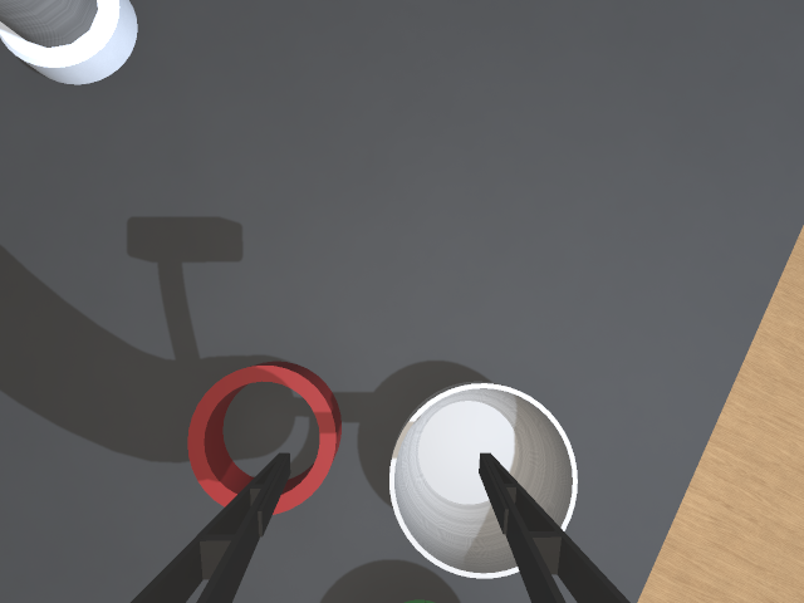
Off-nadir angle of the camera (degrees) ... 4
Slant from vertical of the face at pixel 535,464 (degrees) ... 33
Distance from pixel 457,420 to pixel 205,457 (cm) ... 17
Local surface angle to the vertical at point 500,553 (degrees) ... 10
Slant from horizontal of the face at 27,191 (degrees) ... 0
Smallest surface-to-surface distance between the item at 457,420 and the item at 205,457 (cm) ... 4
